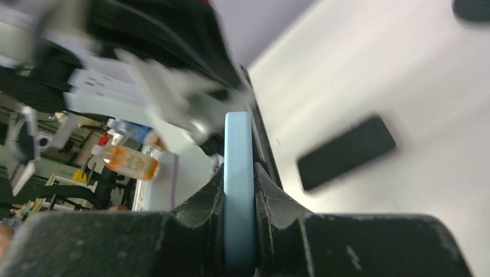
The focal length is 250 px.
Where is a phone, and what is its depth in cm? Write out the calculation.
Pixel: (366, 142)
Edges: (299, 174), (388, 130)
Size in the image = sqrt((388 - 299)^2 + (174 - 130)^2) = 99 px
Actual size ≈ 14.2 cm
Distance from the camera = focal length * actual size / size in the image = 250 * 14.2 / 99 = 35.9 cm
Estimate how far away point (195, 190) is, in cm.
62.9
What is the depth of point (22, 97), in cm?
36.1
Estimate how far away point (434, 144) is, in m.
0.29
